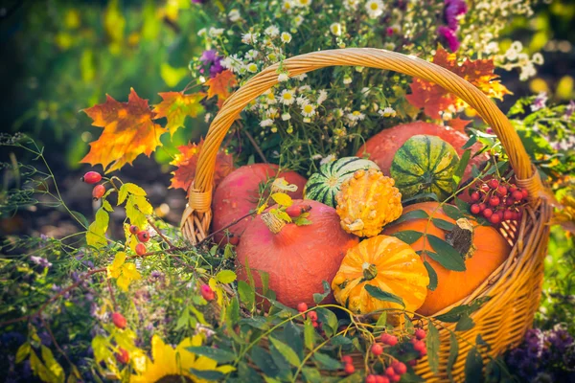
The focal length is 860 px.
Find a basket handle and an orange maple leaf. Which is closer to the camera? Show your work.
Basket handle: pixel (345, 56), depth ≈ 107.9 cm
Orange maple leaf: pixel (464, 71), depth ≈ 126.8 cm
Depths: 107.9 < 126.8
Closer to the camera: basket handle
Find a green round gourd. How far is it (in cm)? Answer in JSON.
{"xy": [333, 178], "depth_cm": 119.6}
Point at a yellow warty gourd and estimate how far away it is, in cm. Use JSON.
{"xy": [368, 203], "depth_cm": 108.1}
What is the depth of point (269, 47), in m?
1.209
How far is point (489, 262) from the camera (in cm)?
110.0
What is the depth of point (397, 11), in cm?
139.5
